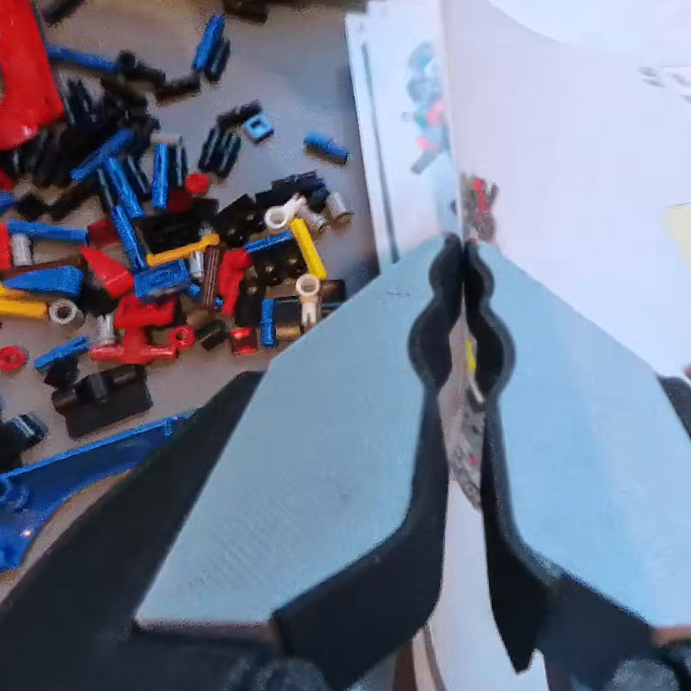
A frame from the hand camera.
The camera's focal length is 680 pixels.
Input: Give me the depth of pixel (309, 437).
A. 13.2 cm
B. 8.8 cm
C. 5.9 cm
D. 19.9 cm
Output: B. 8.8 cm
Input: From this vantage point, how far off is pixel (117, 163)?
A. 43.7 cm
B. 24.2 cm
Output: B. 24.2 cm
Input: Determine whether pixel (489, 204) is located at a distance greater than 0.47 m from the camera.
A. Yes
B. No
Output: B. No
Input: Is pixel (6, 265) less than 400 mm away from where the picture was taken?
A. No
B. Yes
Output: B. Yes
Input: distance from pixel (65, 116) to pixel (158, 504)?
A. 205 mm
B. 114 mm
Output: A. 205 mm
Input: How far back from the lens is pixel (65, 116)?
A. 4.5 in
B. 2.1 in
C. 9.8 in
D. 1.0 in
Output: C. 9.8 in
